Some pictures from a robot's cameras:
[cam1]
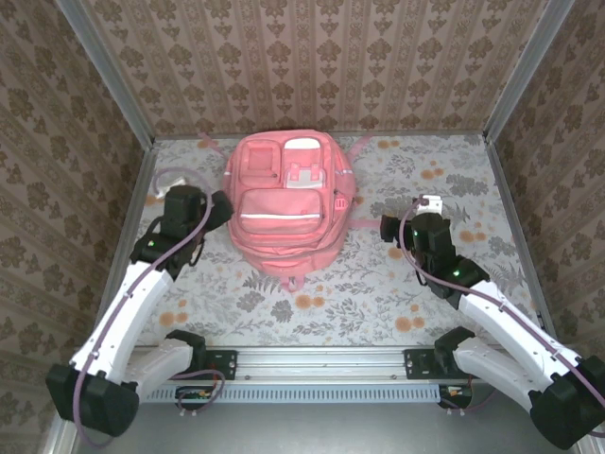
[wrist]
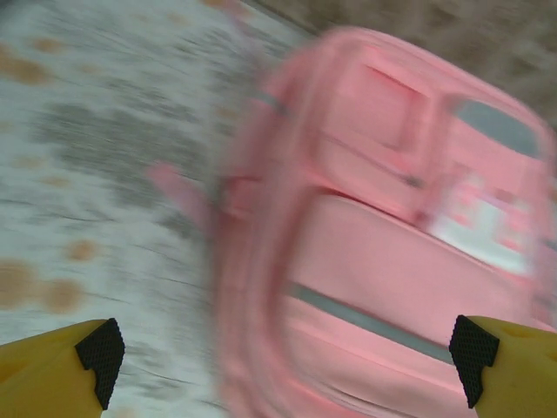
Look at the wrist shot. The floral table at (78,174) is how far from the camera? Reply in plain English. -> The camera is separated from the floral table at (78,174) by 307 mm.
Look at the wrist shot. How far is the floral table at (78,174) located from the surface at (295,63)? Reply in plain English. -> The distance of the floral table at (78,174) from the surface at (295,63) is about 230 mm.
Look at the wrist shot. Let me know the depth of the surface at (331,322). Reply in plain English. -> In camera coordinates, the surface at (331,322) has a depth of 239 mm.
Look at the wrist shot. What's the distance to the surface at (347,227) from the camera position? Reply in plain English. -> The distance between the lens and the surface at (347,227) is 270 mm.
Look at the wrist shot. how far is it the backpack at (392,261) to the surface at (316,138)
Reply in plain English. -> The straight-line distance between the backpack at (392,261) and the surface at (316,138) is 121 mm.
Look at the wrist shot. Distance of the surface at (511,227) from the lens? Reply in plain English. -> Measured from the camera, the surface at (511,227) is 324 mm away.
